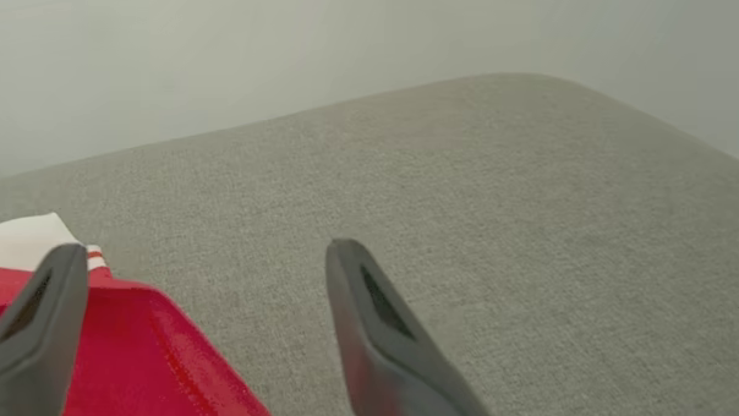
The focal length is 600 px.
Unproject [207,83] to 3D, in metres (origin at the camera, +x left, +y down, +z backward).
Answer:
(0.155, -0.121, -0.574)

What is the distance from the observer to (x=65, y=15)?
0.506 metres

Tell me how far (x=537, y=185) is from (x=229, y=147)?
192mm

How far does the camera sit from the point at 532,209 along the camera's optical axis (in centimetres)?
31.7

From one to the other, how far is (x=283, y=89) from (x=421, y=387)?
54.4 centimetres

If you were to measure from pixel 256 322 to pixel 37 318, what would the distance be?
165mm

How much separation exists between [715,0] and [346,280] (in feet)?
2.393

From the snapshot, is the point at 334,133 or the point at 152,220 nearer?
the point at 152,220

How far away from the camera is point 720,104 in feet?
2.515

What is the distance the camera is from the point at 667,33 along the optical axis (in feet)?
2.316

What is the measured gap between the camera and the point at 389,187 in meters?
0.337

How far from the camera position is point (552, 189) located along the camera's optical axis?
33.4 centimetres

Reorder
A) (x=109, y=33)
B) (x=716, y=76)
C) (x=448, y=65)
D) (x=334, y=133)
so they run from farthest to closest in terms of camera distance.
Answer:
(x=716, y=76), (x=448, y=65), (x=109, y=33), (x=334, y=133)

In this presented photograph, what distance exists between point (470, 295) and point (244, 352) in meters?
0.096

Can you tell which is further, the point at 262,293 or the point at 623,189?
the point at 623,189

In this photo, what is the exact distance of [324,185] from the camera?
342mm

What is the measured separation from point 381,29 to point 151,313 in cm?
48.5

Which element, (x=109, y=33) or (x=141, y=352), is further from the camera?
(x=109, y=33)

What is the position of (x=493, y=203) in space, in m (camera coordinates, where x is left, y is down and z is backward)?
(-0.059, -0.002, -0.323)

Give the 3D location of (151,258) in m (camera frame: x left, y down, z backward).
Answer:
(0.106, 0.024, -0.282)

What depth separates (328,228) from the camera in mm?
303

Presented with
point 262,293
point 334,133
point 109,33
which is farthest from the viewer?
point 109,33

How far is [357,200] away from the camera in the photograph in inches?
12.84
